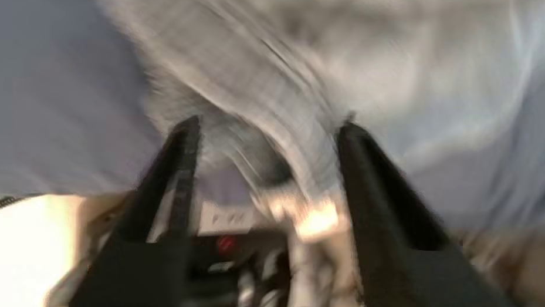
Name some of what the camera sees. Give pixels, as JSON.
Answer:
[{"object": "ribbed waistband", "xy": [243, 79]}]

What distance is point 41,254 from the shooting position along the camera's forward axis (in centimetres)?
79.3

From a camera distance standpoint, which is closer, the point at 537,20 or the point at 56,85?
the point at 56,85

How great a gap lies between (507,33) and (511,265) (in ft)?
4.61

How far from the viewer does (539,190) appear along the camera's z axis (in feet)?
1.63

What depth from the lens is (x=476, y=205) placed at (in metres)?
0.47

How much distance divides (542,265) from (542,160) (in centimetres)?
117.0

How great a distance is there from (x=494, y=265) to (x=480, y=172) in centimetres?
124.8

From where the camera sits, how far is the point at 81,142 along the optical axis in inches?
9.92

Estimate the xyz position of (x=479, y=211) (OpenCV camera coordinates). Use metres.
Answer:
(0.244, 0.069, 0.480)

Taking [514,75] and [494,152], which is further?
[494,152]

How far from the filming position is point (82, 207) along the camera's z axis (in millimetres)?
812

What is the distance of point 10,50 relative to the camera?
0.687 feet

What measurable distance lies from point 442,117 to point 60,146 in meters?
0.29

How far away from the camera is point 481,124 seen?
0.33 metres

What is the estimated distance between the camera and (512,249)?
4.748ft

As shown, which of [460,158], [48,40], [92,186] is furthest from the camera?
[460,158]

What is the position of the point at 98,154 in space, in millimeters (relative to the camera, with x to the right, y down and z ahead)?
(-124, 1, 263)
